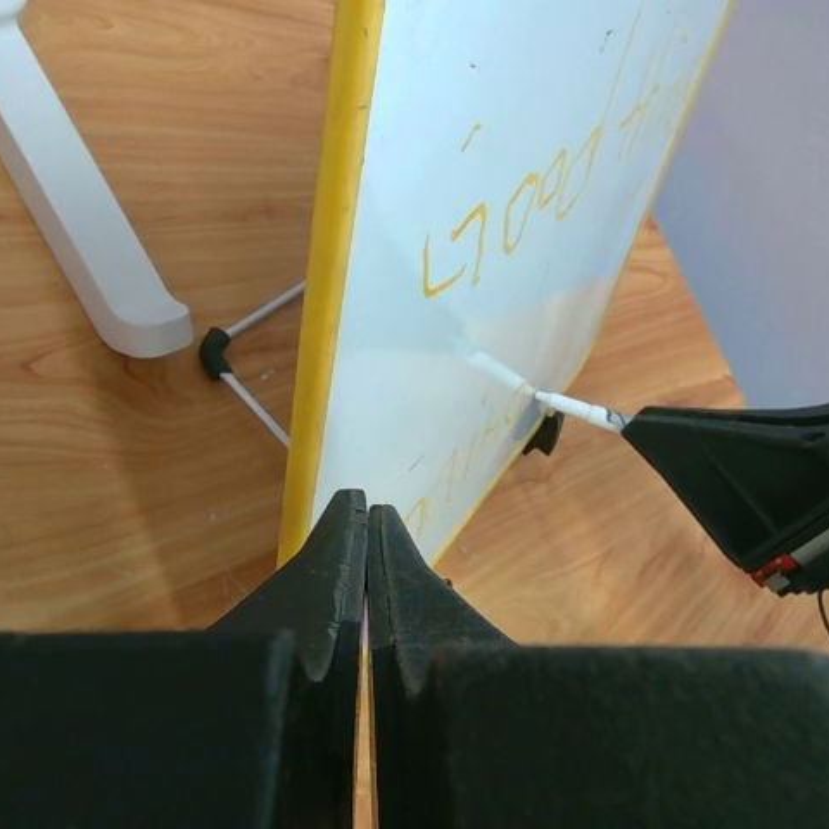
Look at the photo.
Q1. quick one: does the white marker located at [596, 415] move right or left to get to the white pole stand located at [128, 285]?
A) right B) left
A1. B

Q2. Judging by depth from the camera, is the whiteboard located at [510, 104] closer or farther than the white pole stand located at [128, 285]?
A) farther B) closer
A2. B

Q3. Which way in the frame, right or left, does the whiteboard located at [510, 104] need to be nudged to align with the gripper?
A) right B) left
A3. B

